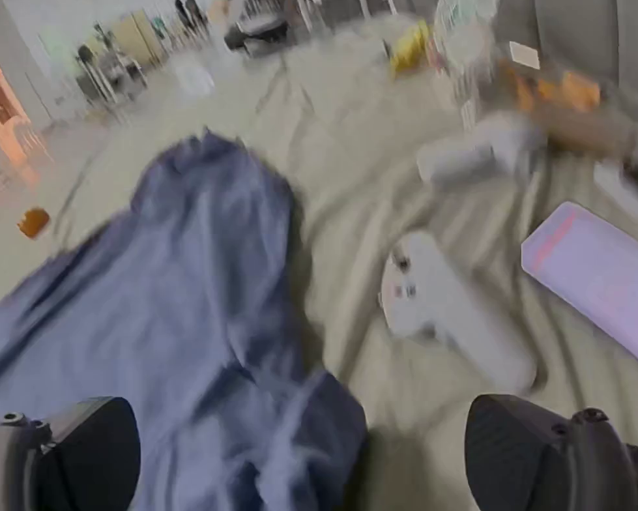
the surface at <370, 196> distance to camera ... 14.5 in
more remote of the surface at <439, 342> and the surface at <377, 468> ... the surface at <439, 342>
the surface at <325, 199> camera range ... 15.3 in
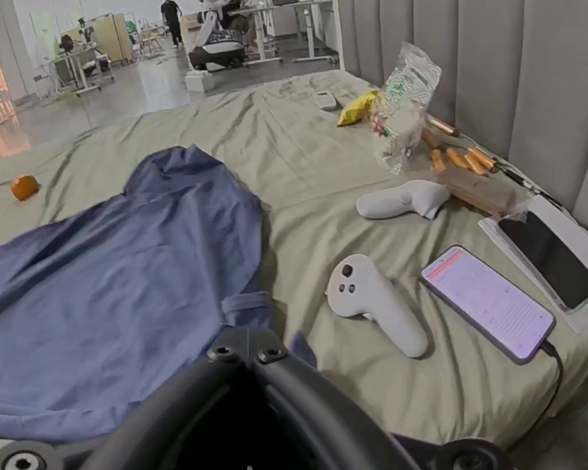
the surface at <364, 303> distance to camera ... 12.7 in
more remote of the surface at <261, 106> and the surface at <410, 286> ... the surface at <261, 106>
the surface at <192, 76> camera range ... 115.7 in
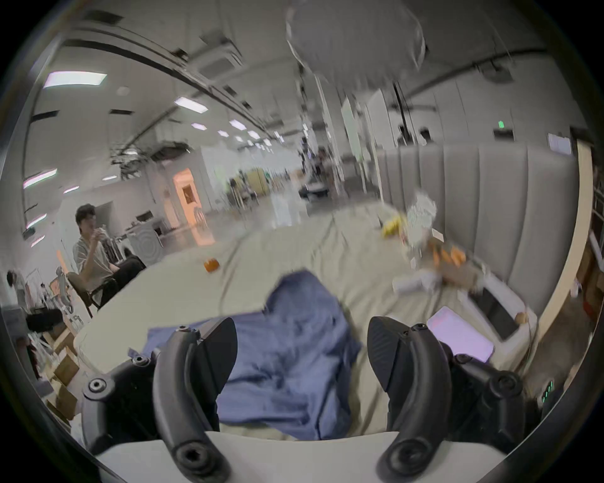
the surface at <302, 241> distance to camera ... 33.6 in
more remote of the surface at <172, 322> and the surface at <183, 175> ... the surface at <183, 175>
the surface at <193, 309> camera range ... 20.6 in
